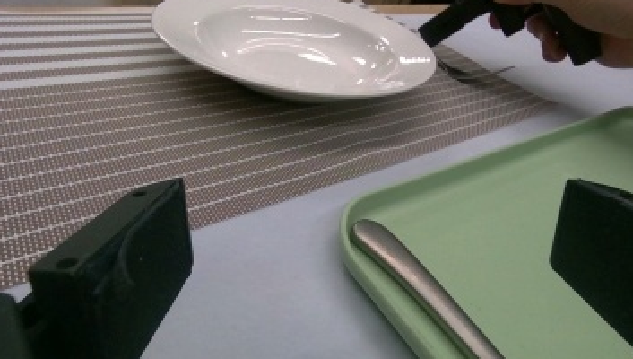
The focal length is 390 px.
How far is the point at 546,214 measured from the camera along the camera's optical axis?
0.726 ft

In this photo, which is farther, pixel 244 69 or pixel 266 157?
pixel 244 69

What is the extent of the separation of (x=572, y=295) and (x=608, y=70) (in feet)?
1.46

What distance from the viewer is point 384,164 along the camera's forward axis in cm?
24.0

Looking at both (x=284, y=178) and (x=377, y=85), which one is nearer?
(x=284, y=178)

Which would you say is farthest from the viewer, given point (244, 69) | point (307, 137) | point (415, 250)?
point (244, 69)

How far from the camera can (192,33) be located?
282 millimetres

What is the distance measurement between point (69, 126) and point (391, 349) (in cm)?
20.3

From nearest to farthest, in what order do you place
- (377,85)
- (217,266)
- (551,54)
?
(217,266)
(377,85)
(551,54)

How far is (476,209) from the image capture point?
0.708 ft

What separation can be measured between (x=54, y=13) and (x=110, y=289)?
1.212ft

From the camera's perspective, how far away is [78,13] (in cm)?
34.6

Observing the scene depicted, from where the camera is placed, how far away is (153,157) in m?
0.21

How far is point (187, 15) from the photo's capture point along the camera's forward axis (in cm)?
29.8

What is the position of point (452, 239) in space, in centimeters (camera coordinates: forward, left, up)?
(19.3, -6.9, -3.0)

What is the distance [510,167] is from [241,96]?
7.46 inches

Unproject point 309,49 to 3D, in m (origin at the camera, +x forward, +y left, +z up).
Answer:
(0.348, 0.006, 0.115)

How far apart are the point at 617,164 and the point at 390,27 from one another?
215 mm

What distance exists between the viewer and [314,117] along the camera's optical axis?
269 millimetres

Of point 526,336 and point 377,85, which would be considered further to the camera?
point 377,85

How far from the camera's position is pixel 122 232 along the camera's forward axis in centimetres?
6.8

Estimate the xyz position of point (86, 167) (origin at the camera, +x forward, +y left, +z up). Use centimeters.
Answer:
(19.6, 11.3, 0.6)

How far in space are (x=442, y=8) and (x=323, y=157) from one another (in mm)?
538
